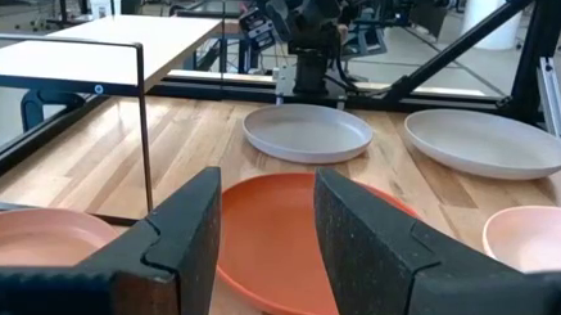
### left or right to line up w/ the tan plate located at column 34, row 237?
left

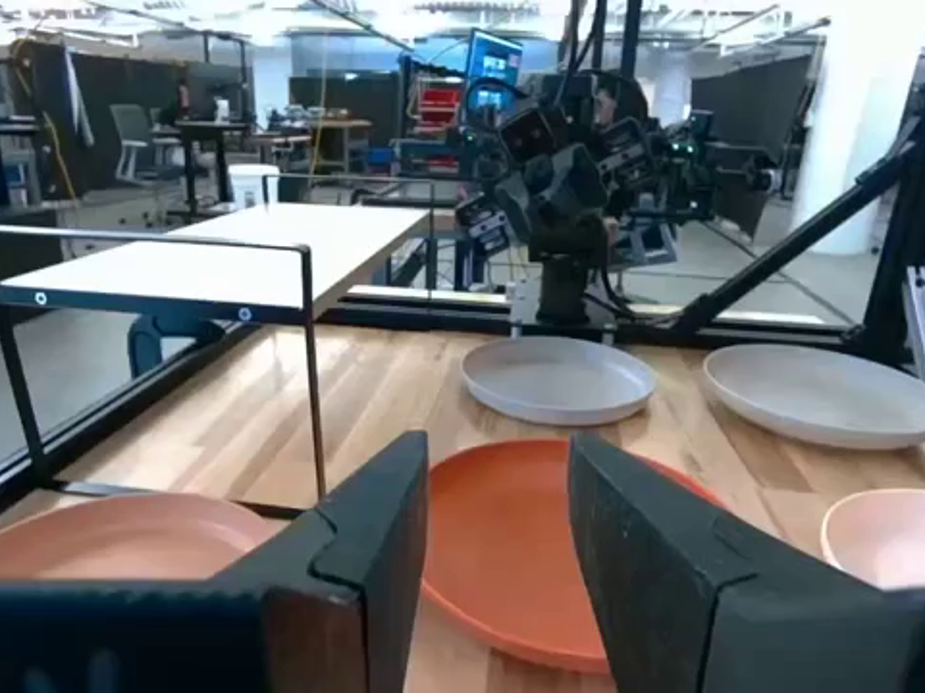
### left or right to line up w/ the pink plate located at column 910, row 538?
right

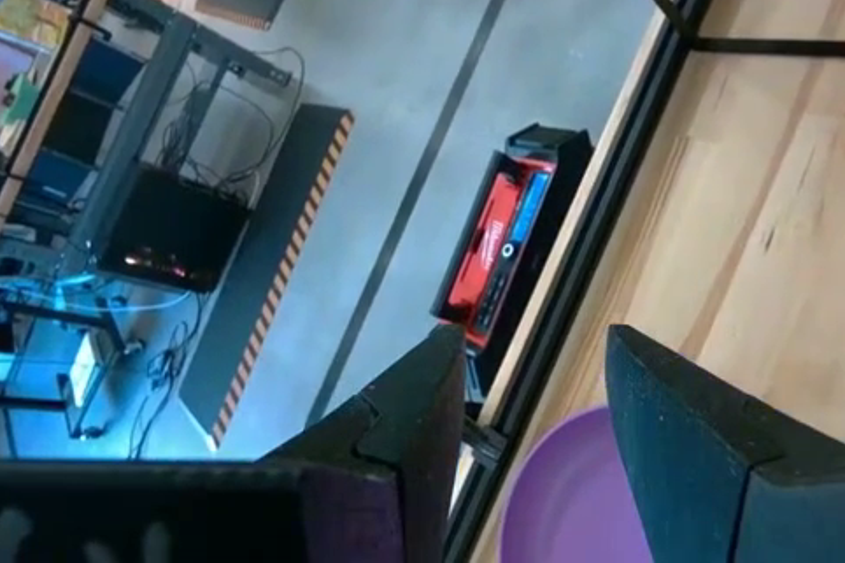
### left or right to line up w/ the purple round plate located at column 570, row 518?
right

